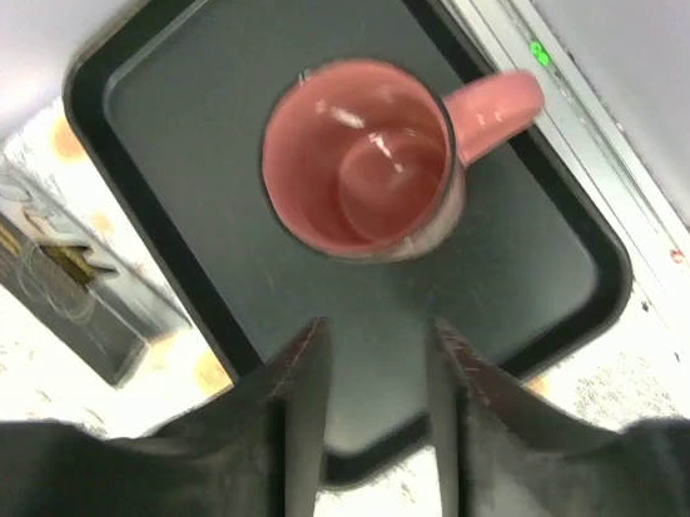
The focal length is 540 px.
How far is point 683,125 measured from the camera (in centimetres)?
28.3

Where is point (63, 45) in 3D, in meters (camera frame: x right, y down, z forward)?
(-0.190, -0.144, 0.378)

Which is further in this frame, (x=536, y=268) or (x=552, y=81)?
(x=552, y=81)

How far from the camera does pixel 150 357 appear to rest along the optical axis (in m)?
0.357

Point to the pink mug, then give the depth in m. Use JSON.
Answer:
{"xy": [363, 163], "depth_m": 0.349}

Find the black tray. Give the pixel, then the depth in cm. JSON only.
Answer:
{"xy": [546, 271], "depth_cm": 32.1}

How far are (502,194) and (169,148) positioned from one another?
22.9 cm

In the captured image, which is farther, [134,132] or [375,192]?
[134,132]

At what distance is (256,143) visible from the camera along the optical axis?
1.212 ft

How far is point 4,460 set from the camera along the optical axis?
3.4cm

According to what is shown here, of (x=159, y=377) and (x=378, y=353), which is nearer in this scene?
(x=378, y=353)

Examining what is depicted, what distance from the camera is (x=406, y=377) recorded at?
0.343 m

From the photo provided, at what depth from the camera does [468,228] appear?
13.12 inches

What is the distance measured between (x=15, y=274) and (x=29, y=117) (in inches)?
5.09

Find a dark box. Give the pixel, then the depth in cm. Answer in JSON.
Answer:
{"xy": [53, 263], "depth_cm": 35.6}

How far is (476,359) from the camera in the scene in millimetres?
107

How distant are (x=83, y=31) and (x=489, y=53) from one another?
27.4 cm

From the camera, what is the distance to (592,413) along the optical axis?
315mm

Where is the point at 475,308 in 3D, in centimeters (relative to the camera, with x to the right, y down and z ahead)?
(8.1, 3.1, 33.2)

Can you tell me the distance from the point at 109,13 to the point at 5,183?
139mm
